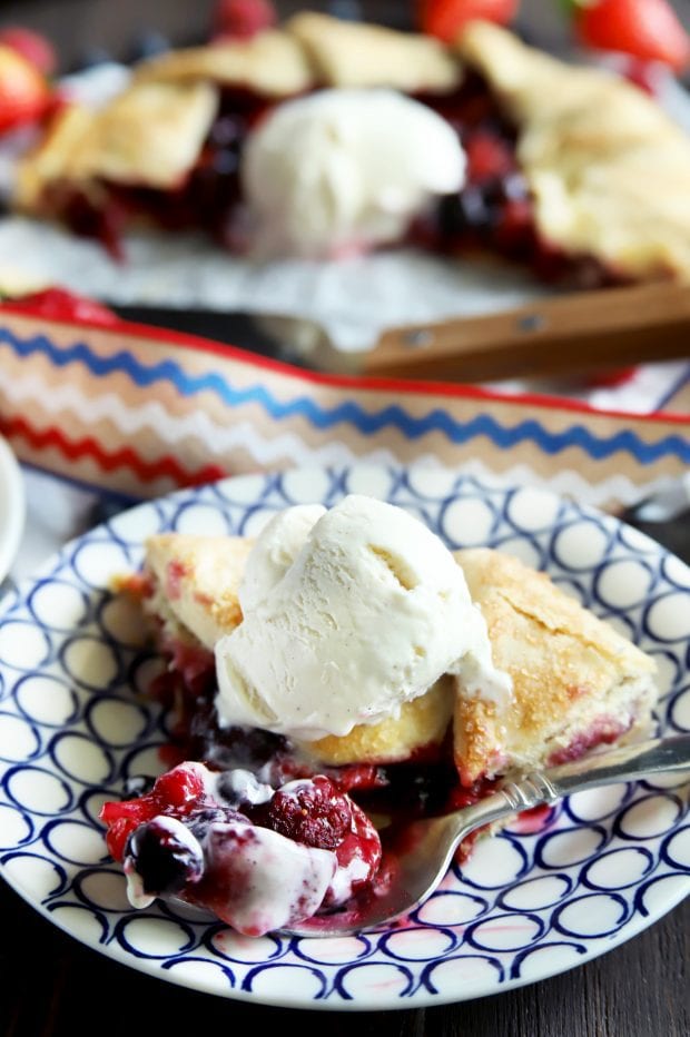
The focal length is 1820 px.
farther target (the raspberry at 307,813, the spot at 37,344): The spot at 37,344
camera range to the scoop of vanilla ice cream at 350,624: 383 mm
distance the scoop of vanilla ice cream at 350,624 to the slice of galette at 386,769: 40 mm
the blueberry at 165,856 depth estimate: 356 mm
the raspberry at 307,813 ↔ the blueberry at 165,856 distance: 33 mm
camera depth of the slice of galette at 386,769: 403 mm
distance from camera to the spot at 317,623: 385 mm
